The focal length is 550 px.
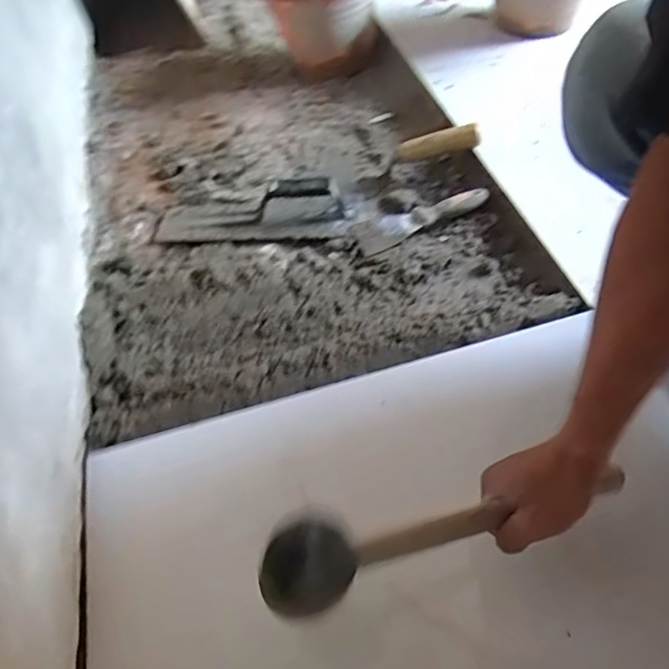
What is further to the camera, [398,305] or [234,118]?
[234,118]

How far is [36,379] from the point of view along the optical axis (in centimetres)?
52.2

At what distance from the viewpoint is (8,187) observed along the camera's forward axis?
1.939 ft

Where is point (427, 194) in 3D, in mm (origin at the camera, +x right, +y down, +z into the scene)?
(147, -218, 872)

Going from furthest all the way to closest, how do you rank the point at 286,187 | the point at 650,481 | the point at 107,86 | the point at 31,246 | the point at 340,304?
the point at 107,86 > the point at 286,187 > the point at 340,304 > the point at 31,246 > the point at 650,481

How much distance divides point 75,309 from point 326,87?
2.328ft

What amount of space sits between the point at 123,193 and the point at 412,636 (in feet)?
2.739

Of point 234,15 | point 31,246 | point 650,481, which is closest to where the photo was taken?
point 650,481

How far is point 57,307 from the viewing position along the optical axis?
0.642 meters

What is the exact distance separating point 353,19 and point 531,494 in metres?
0.999

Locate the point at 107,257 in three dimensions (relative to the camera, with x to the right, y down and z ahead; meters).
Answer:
(-0.331, -0.111, 0.863)

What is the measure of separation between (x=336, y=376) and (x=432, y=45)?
0.763m

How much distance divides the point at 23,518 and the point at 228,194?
0.632 meters

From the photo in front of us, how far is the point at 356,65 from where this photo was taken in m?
1.149

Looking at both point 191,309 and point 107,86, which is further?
point 107,86

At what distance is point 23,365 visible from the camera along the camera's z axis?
20.02 inches

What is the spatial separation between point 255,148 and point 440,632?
863 millimetres

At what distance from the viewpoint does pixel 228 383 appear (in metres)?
0.612

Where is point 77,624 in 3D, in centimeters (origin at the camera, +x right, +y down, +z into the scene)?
(-19.9, 22.7, 43.8)

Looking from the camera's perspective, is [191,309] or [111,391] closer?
[111,391]

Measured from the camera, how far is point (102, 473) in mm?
565

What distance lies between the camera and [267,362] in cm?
62.6

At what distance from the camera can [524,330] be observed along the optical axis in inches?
23.98
